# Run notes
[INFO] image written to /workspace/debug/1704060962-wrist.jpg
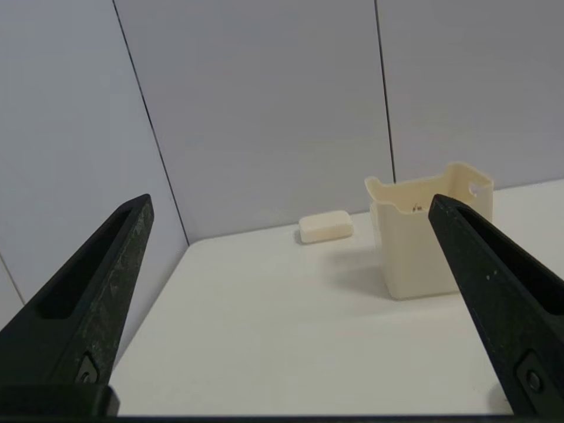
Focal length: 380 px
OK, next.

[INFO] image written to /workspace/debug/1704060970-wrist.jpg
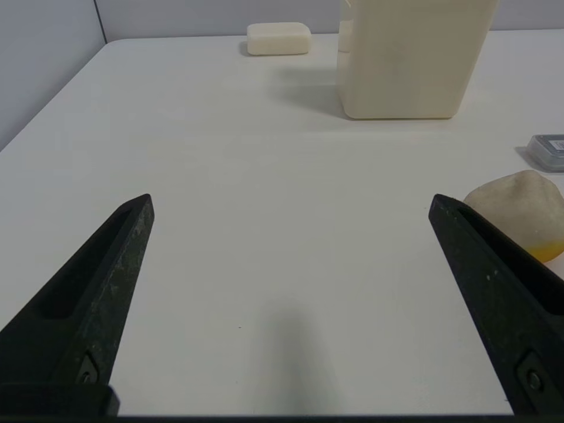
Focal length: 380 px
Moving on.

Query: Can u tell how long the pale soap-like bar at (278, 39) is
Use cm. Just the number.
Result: 8.5
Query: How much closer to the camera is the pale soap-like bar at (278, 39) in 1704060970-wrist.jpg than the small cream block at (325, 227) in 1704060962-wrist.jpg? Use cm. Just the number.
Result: 12.2
